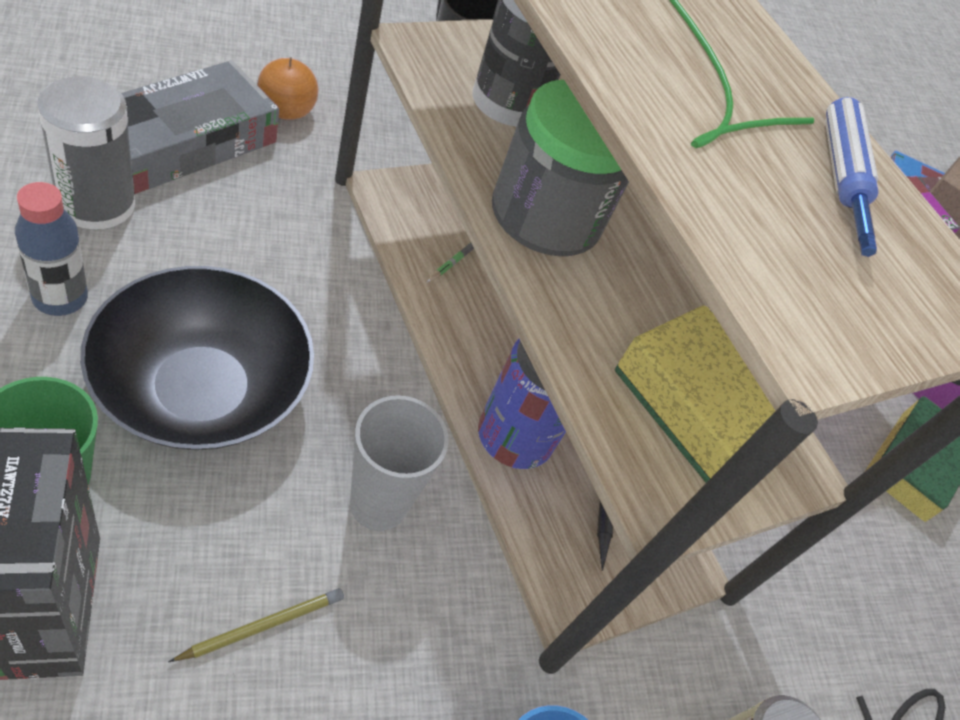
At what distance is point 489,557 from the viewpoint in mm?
709

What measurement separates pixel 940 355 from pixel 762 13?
274 millimetres

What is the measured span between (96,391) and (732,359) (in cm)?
45.8

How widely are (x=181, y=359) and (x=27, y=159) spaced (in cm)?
26.7

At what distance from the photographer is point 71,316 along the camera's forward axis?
0.741m

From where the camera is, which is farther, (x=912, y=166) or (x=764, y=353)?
(x=912, y=166)

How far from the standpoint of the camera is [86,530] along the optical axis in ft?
1.890

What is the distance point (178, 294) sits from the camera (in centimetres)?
74.4

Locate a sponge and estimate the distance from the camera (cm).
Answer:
[695,388], 56.6 cm

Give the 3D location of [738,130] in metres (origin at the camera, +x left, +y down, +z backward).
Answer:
(-0.145, -0.129, -0.500)

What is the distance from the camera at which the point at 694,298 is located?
2.191 ft

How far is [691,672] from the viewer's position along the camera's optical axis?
695mm

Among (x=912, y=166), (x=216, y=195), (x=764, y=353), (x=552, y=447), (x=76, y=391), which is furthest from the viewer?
(x=912, y=166)

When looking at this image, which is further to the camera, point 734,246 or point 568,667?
point 568,667

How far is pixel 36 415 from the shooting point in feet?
2.103

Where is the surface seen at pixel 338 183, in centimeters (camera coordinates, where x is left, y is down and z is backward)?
(14.4, -17.9, -90.3)

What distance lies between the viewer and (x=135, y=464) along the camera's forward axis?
2.235 ft

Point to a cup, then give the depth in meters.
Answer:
(397, 449), 0.689 meters

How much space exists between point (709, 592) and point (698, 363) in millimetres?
244
